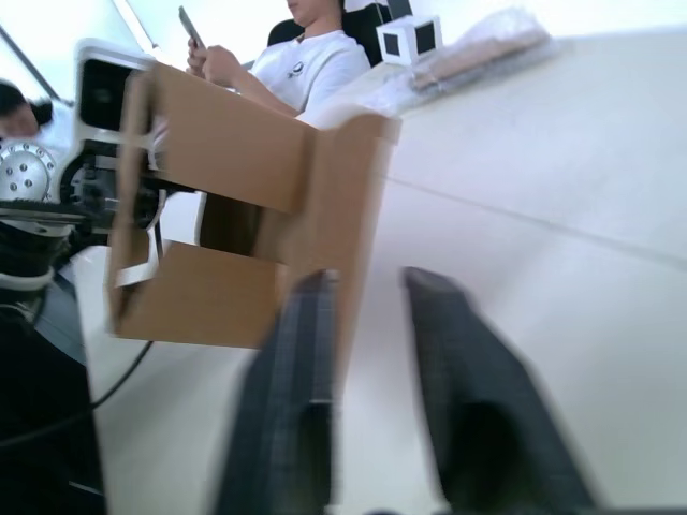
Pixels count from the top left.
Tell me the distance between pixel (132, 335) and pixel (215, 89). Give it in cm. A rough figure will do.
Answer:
about 10 cm
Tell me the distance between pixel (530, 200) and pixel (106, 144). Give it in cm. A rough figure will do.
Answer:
about 32 cm
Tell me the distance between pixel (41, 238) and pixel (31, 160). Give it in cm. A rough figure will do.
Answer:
about 7 cm
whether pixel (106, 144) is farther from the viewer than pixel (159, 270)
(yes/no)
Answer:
yes
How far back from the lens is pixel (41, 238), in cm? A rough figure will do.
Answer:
about 33 cm
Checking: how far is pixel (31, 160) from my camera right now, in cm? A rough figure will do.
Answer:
about 30 cm
